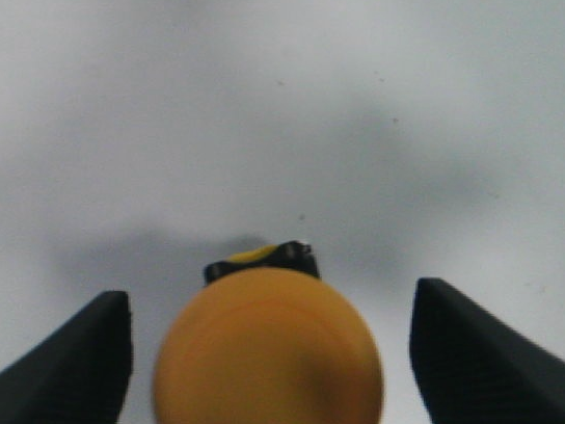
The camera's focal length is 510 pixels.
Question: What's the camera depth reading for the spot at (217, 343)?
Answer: 9 centimeters.

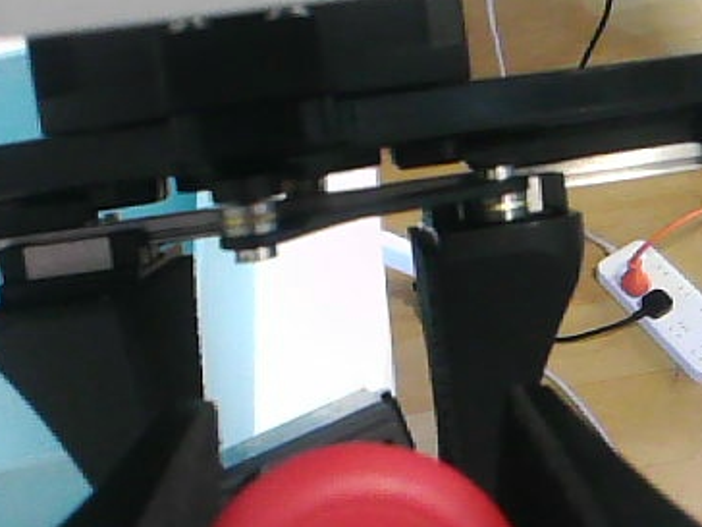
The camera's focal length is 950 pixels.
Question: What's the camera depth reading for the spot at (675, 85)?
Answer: 15 centimeters.

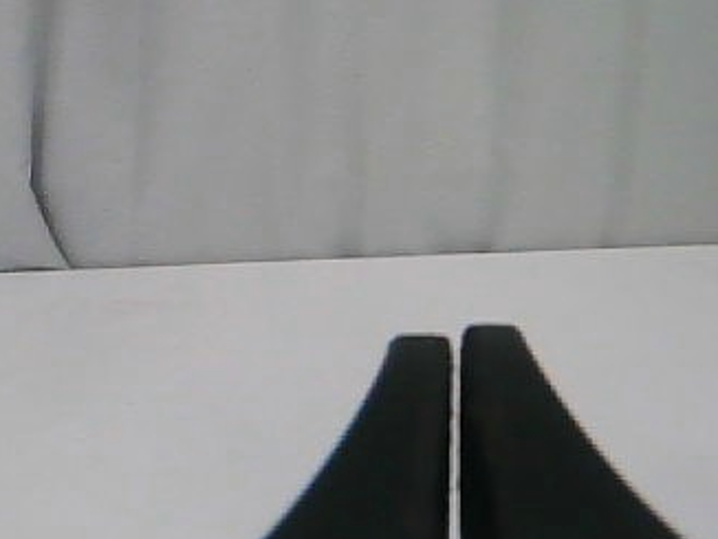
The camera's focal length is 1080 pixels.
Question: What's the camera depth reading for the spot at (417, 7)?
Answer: 62 centimeters.

